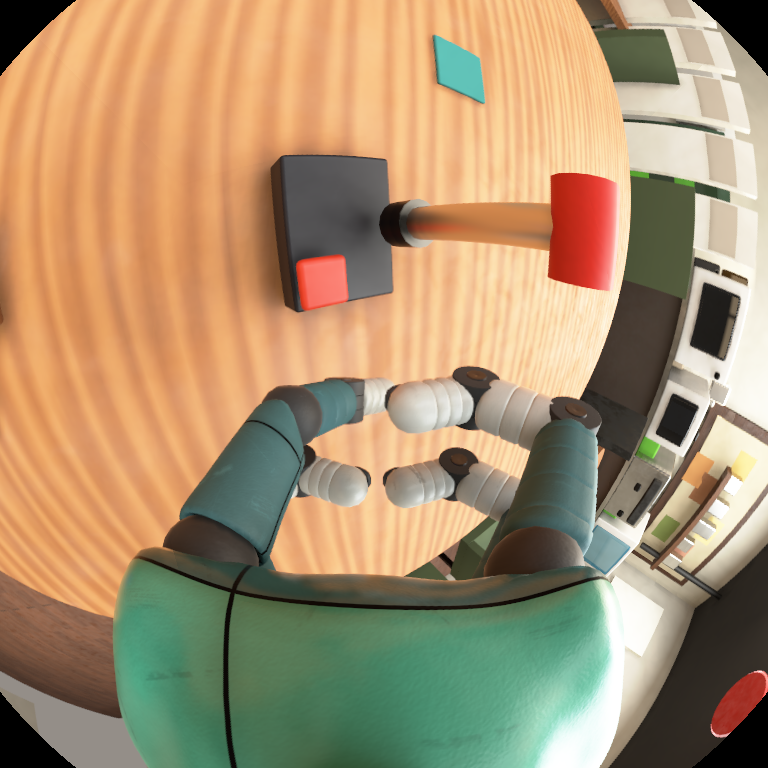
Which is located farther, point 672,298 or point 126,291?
point 672,298

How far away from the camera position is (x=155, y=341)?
0.392ft

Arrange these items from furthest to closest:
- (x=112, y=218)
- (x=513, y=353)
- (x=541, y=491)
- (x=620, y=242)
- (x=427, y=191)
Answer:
(x=620, y=242) > (x=513, y=353) > (x=427, y=191) > (x=112, y=218) > (x=541, y=491)

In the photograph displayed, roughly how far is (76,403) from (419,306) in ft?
0.763

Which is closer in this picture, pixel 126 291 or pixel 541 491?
pixel 541 491

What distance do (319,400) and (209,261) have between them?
101mm

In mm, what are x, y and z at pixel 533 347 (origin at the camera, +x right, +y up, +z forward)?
(188, 46, 339)

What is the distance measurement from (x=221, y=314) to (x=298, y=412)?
3.79 inches

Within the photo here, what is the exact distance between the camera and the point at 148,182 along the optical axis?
86mm

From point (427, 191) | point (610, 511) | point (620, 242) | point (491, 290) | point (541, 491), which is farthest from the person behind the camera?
point (610, 511)

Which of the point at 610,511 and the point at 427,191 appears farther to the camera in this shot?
the point at 610,511

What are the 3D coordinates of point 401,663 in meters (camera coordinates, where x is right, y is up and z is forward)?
(0.002, -0.028, 0.020)

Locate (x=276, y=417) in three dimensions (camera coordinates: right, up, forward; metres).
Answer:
(-0.026, -0.008, 0.069)

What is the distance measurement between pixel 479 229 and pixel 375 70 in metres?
0.153

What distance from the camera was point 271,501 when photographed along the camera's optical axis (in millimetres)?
52

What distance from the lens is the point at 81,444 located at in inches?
4.12

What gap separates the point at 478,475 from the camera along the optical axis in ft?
0.338

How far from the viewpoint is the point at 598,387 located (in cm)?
185.7

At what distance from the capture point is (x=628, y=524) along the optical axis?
5.946 ft

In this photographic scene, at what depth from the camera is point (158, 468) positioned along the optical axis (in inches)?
5.54

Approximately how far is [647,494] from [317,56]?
2.842 m

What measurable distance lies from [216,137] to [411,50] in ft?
0.510

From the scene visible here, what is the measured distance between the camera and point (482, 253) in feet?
0.743
